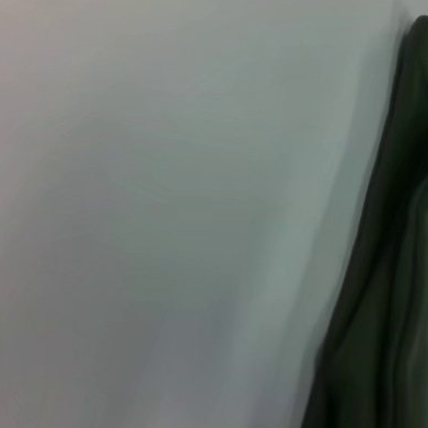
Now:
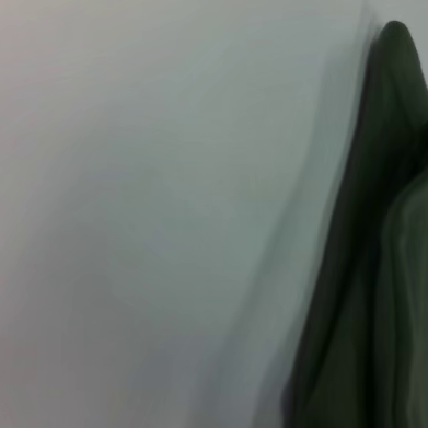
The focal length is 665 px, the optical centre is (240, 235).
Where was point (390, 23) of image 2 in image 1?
[420, 18]
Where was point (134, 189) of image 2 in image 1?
[206, 164]
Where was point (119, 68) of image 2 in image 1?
[195, 55]
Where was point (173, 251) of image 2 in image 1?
[236, 220]
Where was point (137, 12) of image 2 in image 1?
[210, 6]
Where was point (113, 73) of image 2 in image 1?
[190, 60]
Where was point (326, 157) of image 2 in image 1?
[362, 140]
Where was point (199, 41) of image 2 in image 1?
[259, 32]
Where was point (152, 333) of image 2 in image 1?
[220, 291]
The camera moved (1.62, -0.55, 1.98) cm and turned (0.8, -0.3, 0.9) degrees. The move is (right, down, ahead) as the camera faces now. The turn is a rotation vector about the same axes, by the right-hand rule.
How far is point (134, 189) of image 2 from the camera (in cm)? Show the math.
In image 1: (206, 164)
Lens distortion: small
With the camera's turn undone = (206, 164) rotated by (-0.8, 0.3, -0.9) degrees = (208, 174)
Parallax in x = 208 − 134 = 74 px
Pixels from centre = 208 − 240 = -32 px
Depth = (focal length × move right − pixels from centre × move ahead) / parallax = (665 × 1.62 − (-32) × 1.98) / 74 = (1077.3 − (-63.36)) / 74 = 1140.66 / 74 = 15.4 cm
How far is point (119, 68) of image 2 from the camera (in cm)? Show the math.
In image 1: (195, 55)
Lens distortion: small
With the camera's turn undone = (195, 55) rotated by (-0.8, 0.3, -0.9) degrees = (196, 66)
Parallax in x = 196 − 119 = 77 px
Pixels from centre = 196 − 240 = -44 px
Depth = (focal length × move right − pixels from centre × move ahead) / parallax = (665 × 1.62 − (-44) × 1.98) / 77 = (1077.3 − (-87.12)) / 77 = 1164.42 / 77 = 15.1 cm
